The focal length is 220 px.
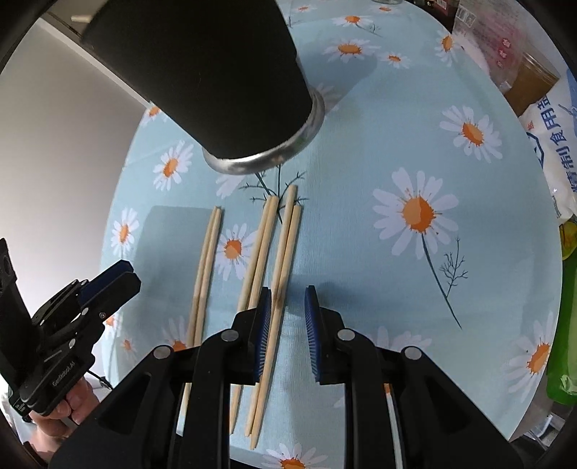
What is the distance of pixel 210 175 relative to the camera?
7.27 inches

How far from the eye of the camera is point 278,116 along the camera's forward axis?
0.13 m

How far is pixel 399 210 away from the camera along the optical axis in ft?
0.42

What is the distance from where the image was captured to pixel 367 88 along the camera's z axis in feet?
0.51

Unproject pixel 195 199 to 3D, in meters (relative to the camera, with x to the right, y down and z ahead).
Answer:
(-0.080, -0.035, 0.183)

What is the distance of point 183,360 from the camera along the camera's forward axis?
2.75 inches

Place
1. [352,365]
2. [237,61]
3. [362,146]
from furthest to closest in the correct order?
[362,146] → [237,61] → [352,365]

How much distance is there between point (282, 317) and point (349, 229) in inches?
2.81

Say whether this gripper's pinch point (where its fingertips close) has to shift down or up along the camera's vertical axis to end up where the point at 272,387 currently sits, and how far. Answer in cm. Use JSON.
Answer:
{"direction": "down", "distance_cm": 6.6}

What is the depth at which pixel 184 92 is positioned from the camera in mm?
92

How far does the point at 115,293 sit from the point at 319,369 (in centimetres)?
14.1

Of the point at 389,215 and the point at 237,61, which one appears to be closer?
the point at 237,61

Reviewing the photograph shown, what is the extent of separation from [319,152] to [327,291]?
0.10 meters

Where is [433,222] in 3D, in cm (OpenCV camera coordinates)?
(9.5, -1.1, 12.0)

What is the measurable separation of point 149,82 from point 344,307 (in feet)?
0.57

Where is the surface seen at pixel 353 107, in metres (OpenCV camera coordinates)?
(0.056, -0.110, 0.156)

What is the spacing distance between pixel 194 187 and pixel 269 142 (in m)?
0.09

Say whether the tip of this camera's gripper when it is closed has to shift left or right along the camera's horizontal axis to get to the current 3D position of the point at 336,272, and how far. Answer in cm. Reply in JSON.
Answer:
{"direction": "right", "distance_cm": 3.0}

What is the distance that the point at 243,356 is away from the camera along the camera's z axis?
73mm

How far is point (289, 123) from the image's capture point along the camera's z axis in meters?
0.14

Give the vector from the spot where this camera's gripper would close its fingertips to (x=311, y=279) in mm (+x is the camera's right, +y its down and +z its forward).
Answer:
(15, -11, 8)

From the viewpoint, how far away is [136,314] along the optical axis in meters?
0.18

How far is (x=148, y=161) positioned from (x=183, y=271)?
0.16m

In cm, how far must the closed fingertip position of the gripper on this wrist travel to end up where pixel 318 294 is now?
2.0

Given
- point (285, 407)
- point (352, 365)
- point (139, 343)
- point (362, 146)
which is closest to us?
point (352, 365)

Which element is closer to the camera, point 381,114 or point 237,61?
point 237,61

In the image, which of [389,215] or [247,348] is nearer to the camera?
[247,348]
